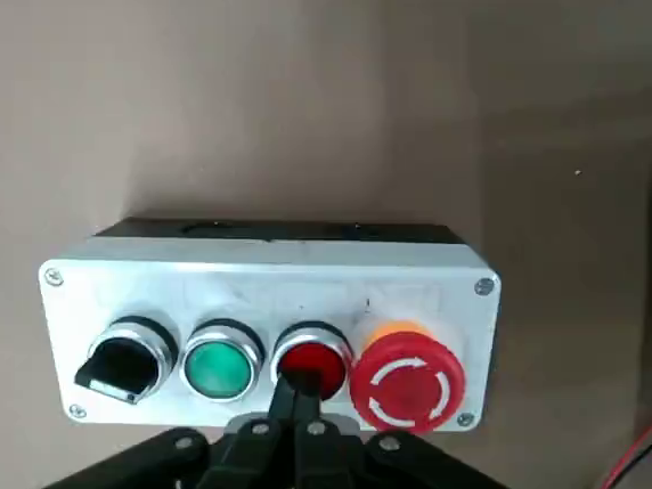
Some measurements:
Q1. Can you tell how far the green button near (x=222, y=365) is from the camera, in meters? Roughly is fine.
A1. Estimated at 0.16 m.

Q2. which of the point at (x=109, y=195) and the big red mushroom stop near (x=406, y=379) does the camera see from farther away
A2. The point at (x=109, y=195) is the farther one.

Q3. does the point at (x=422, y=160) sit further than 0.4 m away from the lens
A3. No.

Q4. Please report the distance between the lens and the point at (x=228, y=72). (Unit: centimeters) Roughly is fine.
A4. Approximately 20 cm.

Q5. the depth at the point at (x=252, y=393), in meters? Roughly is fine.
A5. Roughly 0.16 m from the viewpoint.

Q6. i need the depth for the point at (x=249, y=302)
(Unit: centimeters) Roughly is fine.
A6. Roughly 16 cm from the viewpoint.

